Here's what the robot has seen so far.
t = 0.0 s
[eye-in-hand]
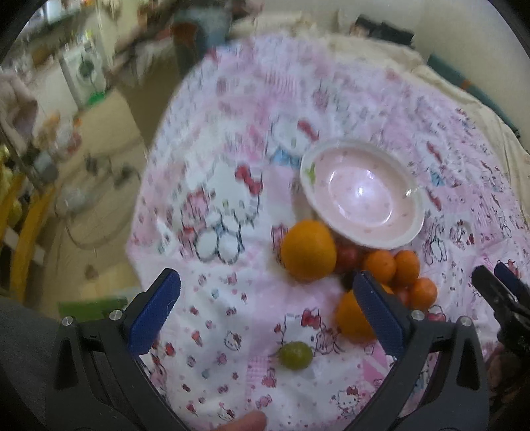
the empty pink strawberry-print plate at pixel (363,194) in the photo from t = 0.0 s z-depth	0.28 m
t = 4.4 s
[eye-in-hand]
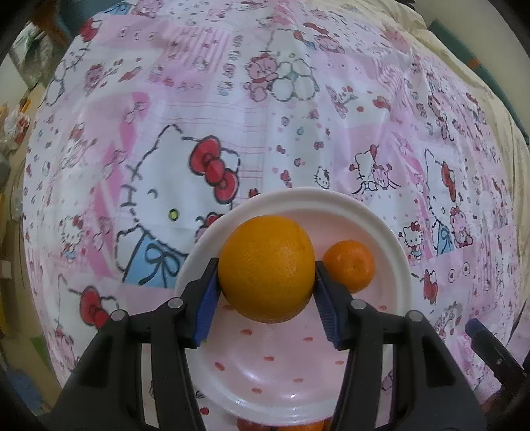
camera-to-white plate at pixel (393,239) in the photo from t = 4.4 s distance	0.15 m
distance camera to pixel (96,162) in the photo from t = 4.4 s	0.12 m
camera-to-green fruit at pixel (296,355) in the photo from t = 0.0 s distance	0.15 m
